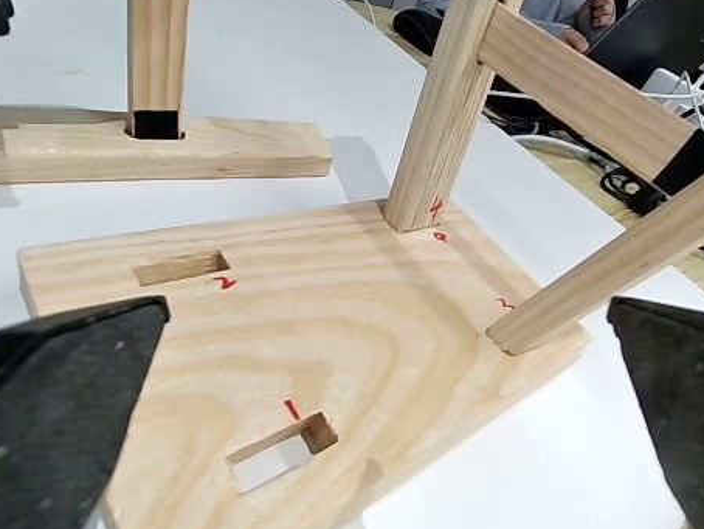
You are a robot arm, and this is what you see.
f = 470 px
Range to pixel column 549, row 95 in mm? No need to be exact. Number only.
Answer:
205
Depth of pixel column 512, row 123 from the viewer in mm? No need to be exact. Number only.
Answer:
550
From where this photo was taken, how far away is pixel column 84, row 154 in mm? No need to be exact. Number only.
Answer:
247
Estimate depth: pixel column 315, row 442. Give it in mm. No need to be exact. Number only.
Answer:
172
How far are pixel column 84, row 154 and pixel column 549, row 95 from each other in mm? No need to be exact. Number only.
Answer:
225
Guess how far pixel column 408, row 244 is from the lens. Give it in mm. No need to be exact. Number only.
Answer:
262
